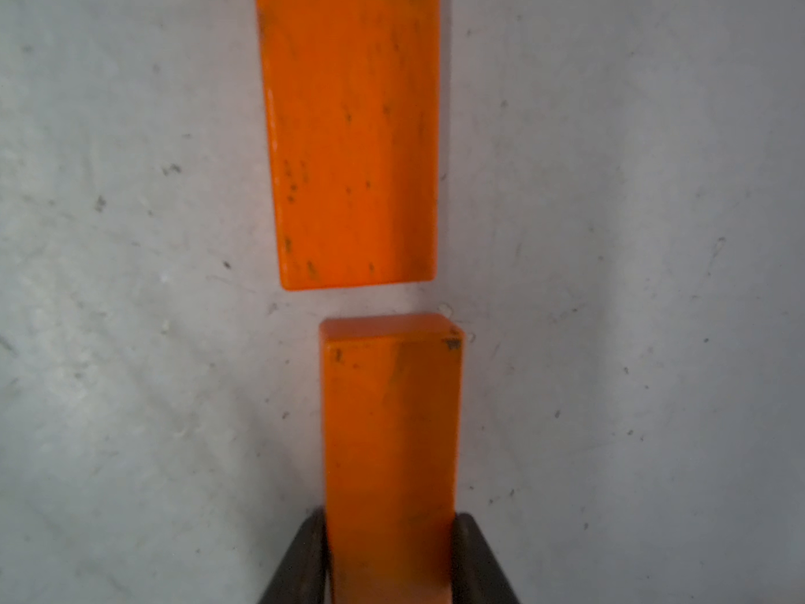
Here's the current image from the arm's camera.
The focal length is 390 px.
To bring the jaws onto the orange block @ 393,357 vertically in the wrist view, the gripper should travel 4.8 cm up.
